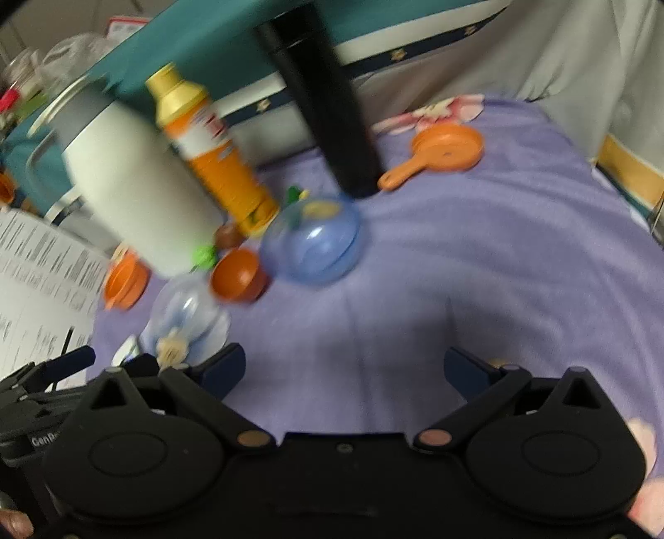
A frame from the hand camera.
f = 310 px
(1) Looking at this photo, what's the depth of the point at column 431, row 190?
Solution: About 31.6 cm.
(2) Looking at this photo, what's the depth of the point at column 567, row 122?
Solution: About 33.1 cm.
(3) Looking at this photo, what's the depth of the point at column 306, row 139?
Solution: About 40.3 cm.
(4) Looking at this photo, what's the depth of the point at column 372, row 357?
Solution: About 24.3 cm.
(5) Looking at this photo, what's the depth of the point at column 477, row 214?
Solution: About 28.0 cm.
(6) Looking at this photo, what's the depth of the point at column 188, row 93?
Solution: About 22.8 cm.
